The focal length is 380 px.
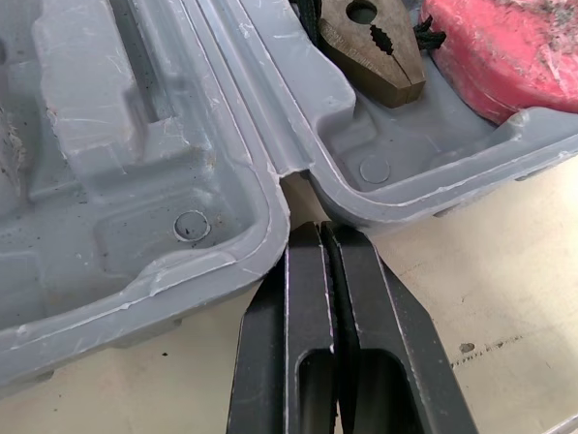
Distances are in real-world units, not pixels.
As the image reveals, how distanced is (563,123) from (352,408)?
82 millimetres

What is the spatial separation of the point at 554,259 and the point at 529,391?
0.03 meters

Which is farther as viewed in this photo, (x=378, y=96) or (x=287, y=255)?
(x=378, y=96)

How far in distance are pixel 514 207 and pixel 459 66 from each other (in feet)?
0.13

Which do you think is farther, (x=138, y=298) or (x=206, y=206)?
(x=206, y=206)

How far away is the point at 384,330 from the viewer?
0.06m

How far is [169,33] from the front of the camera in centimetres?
9.2

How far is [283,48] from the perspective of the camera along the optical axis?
3.62 inches

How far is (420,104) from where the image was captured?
0.327 ft

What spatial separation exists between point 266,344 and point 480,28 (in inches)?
3.69

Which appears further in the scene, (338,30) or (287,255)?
(338,30)

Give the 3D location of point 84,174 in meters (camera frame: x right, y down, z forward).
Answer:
(-0.045, -0.009, 0.082)

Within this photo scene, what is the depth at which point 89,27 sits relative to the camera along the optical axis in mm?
91

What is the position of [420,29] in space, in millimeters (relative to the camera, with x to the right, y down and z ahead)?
(36, -51, 103)

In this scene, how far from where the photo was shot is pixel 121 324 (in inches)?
2.49

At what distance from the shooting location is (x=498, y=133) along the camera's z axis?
3.74 inches

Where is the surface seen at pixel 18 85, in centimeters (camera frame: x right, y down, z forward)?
(-6.6, -3.2, 9.0)

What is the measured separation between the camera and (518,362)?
0.09m

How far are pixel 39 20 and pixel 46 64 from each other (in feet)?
0.05

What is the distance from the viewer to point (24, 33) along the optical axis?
0.326 feet

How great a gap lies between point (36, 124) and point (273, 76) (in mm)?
56
